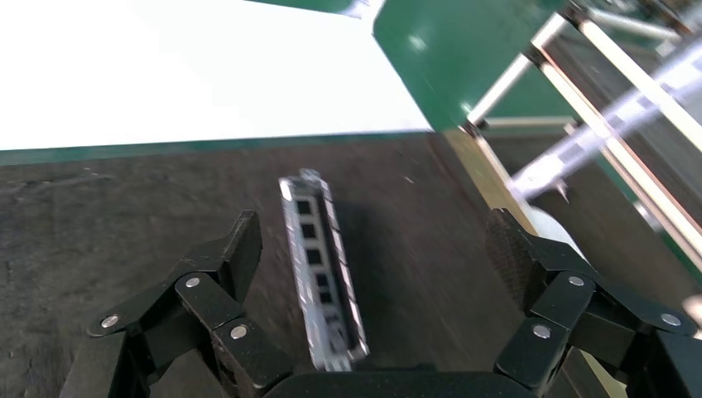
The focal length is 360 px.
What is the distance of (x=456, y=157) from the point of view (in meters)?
0.382

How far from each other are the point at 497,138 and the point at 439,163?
3.088 ft

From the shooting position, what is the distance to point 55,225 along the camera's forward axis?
0.207 m

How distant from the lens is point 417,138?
1.246 ft

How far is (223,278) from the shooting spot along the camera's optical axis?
0.389 ft

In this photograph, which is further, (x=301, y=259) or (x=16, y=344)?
(x=301, y=259)

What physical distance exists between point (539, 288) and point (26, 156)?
0.968 feet

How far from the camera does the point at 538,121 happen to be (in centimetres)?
138.2

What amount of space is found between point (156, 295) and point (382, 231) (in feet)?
0.707

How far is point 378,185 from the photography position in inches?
12.84

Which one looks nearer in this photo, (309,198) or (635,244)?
(309,198)

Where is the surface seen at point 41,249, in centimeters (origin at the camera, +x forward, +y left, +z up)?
(19.8, 17.2, -2.5)

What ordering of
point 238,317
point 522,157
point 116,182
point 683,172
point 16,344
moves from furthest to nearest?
point 522,157 → point 683,172 → point 116,182 → point 16,344 → point 238,317

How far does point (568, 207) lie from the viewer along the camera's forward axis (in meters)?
1.160

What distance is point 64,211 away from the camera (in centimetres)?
21.2

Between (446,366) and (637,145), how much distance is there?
2.508ft

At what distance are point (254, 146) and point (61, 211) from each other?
0.135 m

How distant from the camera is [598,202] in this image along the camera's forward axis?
1287 millimetres

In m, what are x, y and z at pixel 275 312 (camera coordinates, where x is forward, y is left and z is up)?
(0.233, 0.050, -0.070)

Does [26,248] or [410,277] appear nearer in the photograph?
[26,248]

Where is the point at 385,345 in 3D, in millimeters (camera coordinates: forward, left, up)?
(253, -24, -100)

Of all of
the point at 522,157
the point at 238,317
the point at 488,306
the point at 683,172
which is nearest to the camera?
the point at 238,317

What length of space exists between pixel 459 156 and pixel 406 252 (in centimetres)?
14.3
